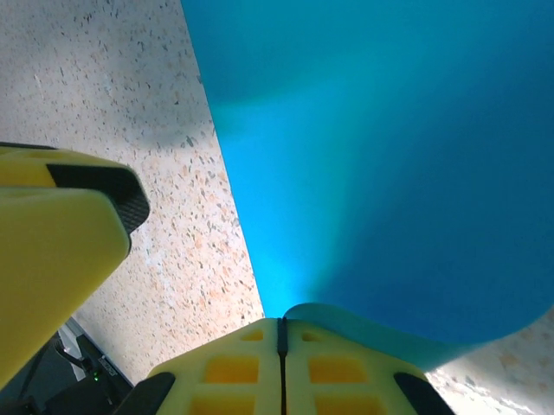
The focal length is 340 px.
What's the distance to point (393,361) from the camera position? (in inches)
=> 2.6
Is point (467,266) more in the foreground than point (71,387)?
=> yes
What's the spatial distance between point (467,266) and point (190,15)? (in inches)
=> 4.4
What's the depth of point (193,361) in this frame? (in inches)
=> 2.6
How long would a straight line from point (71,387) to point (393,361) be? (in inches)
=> 17.3
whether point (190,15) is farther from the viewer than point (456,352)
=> yes
